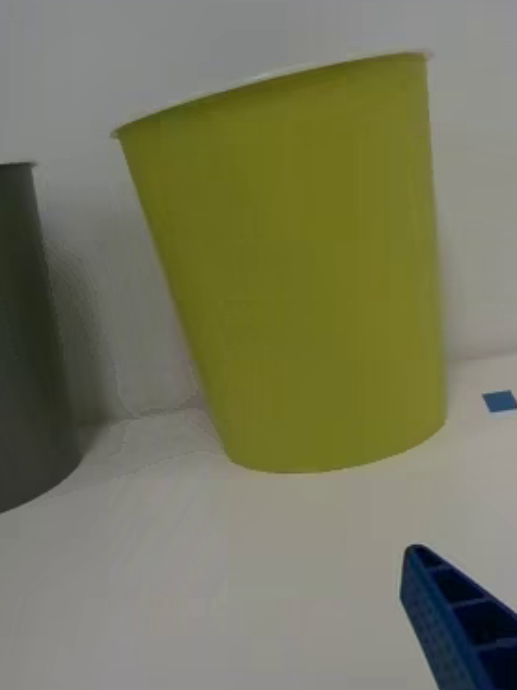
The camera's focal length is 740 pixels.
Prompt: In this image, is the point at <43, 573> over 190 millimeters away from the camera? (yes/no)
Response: yes

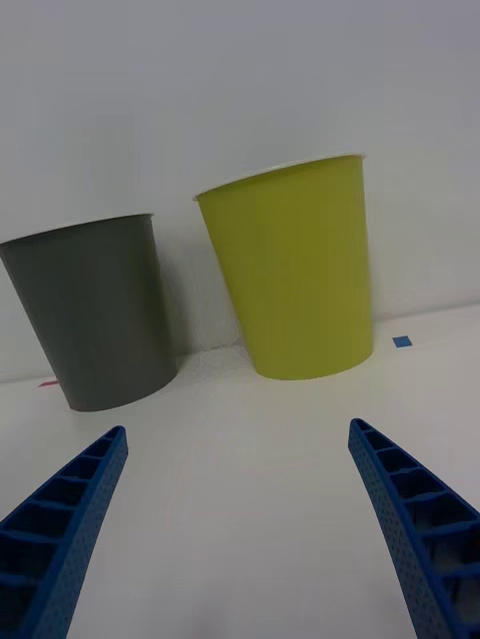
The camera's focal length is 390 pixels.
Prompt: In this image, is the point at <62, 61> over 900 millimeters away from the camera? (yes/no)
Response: no

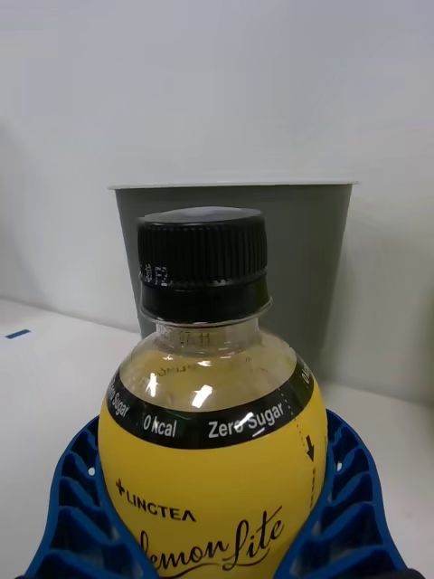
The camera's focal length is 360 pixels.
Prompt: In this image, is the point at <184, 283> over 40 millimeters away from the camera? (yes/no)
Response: yes

